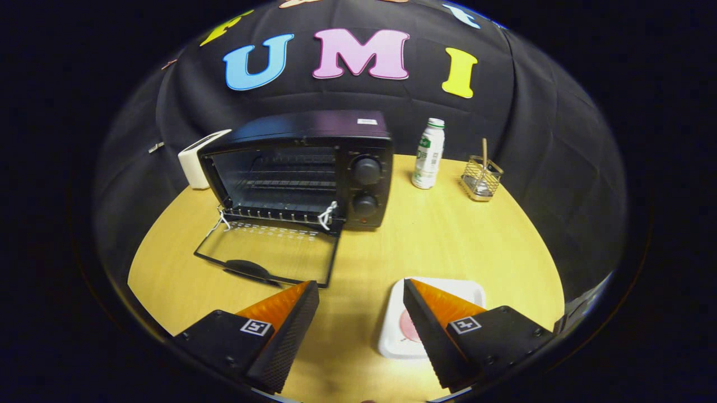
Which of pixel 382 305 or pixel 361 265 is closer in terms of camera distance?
pixel 382 305

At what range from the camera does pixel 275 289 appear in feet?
0.74

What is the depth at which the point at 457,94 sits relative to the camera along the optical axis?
557 millimetres

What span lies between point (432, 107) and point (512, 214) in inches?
22.27

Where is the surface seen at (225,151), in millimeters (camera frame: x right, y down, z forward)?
(-212, -102, 210)

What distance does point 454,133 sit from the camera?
70.0 centimetres

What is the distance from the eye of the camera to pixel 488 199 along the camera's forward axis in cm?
40.8

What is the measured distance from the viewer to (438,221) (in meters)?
0.35

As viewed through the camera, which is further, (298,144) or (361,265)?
(361,265)

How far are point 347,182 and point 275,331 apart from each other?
0.733 ft

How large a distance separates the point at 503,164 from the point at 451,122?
1.336 ft

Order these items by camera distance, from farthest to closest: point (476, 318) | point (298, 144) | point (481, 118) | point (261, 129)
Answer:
point (481, 118) → point (261, 129) → point (298, 144) → point (476, 318)

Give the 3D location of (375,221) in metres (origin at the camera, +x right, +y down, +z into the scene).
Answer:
(0.020, 0.026, 0.318)

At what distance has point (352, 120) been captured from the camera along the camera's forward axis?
28.1cm

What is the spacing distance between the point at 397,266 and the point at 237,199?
0.35 m

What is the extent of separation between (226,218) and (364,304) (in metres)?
0.32

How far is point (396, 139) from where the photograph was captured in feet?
2.35

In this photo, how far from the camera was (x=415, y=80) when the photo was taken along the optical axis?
52.3 centimetres

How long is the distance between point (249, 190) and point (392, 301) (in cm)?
37.9

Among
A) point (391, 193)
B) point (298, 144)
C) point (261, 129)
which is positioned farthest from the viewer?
point (391, 193)

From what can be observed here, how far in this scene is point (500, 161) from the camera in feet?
2.50

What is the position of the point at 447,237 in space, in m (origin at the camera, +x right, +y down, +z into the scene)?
(0.160, 0.061, 0.318)

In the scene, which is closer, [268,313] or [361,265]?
[268,313]
